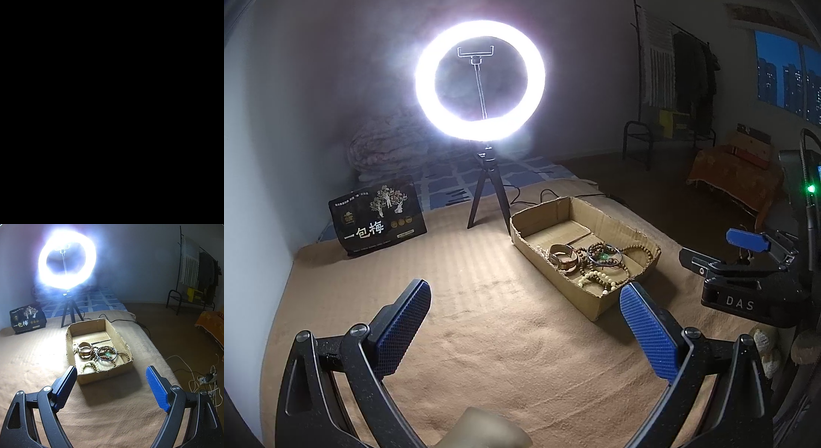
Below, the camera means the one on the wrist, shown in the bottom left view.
[request] Estimate depth: the tan blanket at (27, 362).
[reply] Close to 0.32 m.
[request] Give me the range from the camera to the cardboard box at (72, 334).
[reply] The camera is 0.44 m from the cardboard box at (72, 334).
[request] Less than 1 m between the lens and the surface at (151, 260)?
[reply] no
[request] Say how far the tan blanket at (27, 362) is from the surface at (100, 255).
[reply] Around 1.57 m, point to point.
[request] Where along the depth axis is the surface at (100, 255), counting from the camera?
[reply] 1.22 m from the camera.
[request] Which one is more distant from the lens: the surface at (101, 269) or the surface at (58, 374)?
[reply] Farther: the surface at (101, 269)
[request] 4 m: is the surface at (133, 303) farther than that from the camera?
[reply] no
